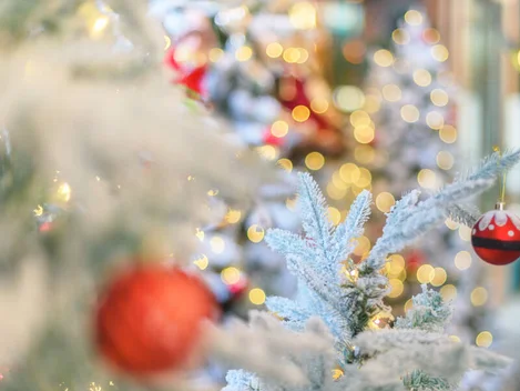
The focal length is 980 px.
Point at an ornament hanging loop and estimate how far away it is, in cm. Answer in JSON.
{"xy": [502, 180], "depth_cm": 109.7}
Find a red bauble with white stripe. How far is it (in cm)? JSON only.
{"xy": [499, 237], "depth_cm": 103.0}
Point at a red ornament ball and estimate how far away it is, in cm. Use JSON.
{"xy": [152, 319], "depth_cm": 63.1}
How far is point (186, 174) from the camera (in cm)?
63.3
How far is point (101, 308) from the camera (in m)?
0.636
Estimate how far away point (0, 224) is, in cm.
64.3
